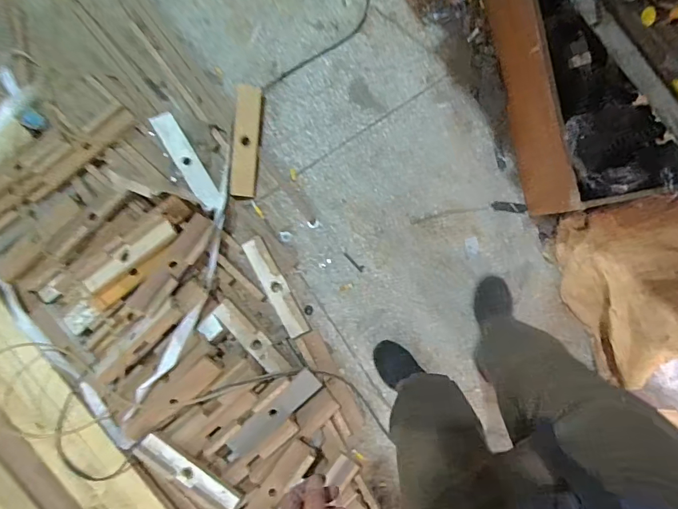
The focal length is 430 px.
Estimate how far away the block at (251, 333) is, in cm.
121.7
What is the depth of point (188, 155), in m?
1.195
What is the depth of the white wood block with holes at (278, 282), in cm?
122.5
